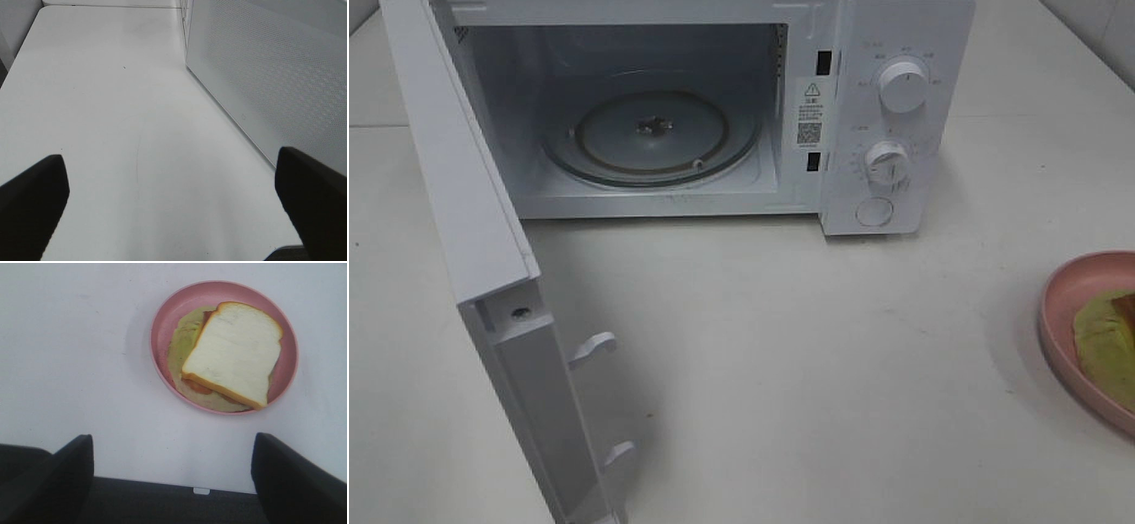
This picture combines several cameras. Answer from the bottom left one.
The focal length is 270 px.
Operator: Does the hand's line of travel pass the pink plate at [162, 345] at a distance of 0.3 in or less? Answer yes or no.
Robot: no
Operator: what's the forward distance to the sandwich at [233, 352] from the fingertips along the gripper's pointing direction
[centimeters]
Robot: 23.2
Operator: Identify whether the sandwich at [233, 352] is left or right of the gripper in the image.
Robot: right
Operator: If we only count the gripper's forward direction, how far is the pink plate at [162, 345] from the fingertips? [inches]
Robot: 11.2
